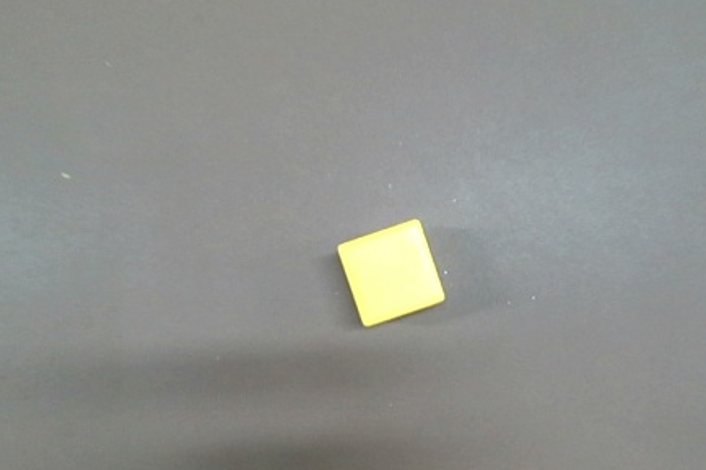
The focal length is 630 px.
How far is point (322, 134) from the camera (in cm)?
40.3
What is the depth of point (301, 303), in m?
0.408
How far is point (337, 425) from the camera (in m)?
0.410
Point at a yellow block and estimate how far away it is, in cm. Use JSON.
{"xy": [391, 269], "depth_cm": 36.7}
